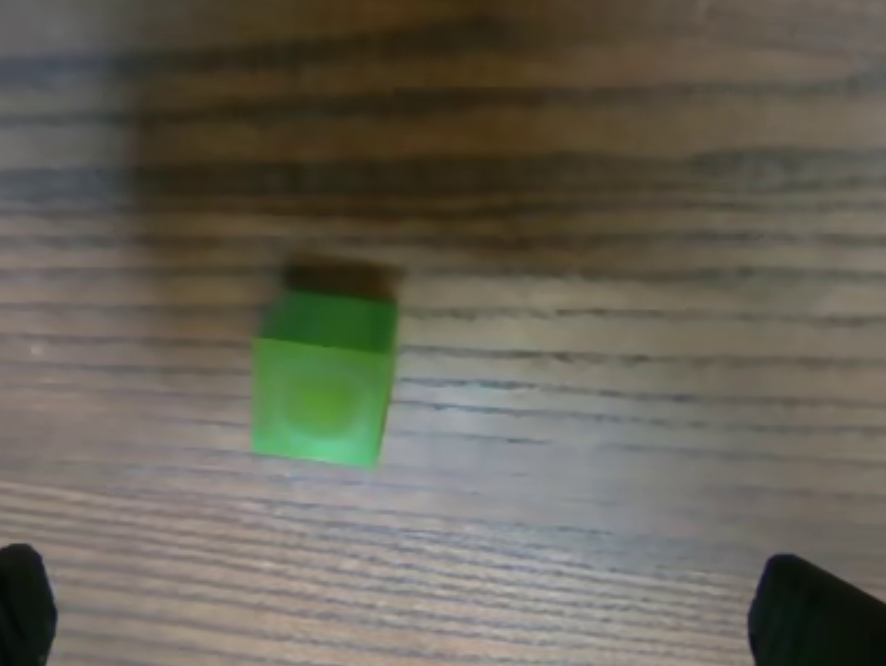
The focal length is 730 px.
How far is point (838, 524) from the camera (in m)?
0.173
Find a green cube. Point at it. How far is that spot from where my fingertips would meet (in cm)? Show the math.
Where the fingertips would meet: at (399, 590), depth ≈ 9.9 cm
Green cube: at (323, 346), depth ≈ 13.3 cm
Forward = object depth - fingertip depth = 13.3 - 9.9 = 3.4 cm
Right of the fingertips ≈ -1.4 cm
Down from the fingertips ≈ -3.4 cm
Distance = √(forward² + right² + down²) = √(3.4² + (-1.4)² + (-3.4)²) = 5.0 cm
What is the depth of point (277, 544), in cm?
18.9
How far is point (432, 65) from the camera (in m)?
0.136
